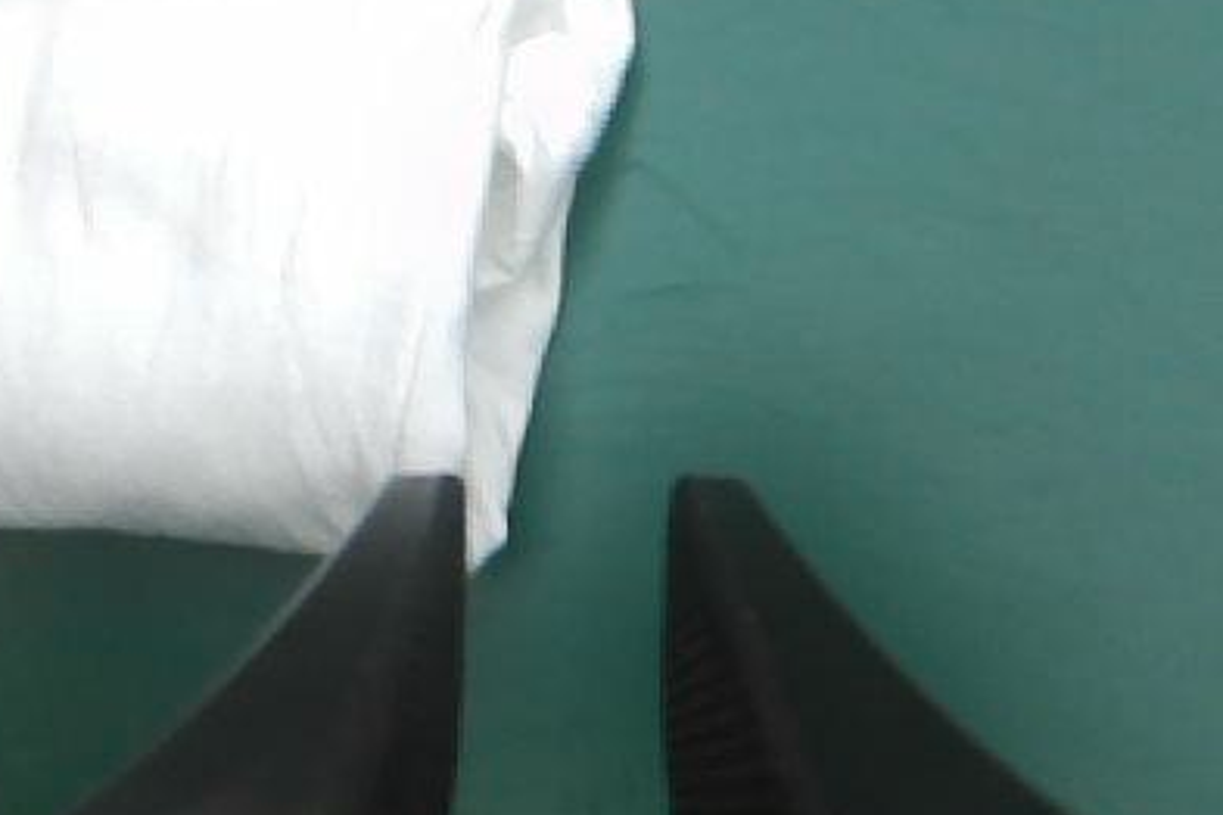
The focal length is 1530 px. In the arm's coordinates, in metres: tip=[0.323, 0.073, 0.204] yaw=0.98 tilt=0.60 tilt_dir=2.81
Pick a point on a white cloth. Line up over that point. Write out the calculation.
White cloth: at (91, 54)
Spot straight below the gripper: (683, 558)
Error right in the picture ≈ -0.099 m
Error up in the picture ≈ 0.082 m
Picture right, in the arm's axes = (cos(yaw), sin(yaw)) = (cos(0.98), sin(0.98)) = (0.557, 0.830)
Picture up, in the arm's axes = (-sin(yaw), cos(yaw)) = (-0.830, 0.557)
Move = error right × picture right + error up × picture up = -0.099 × (0.557, 0.830) + 0.082 × (-0.830, 0.557) = (-0.123, -0.036) m
New position = tip + move = (0.323, 0.073) + (-0.123, -0.036) = (0.200, 0.037) m
Length of the move = √((-0.123)² + (-0.036)²) = 0.128 m
Lined up before the move (within 0.02 m)? 0.128 ≥ 0.02, so no
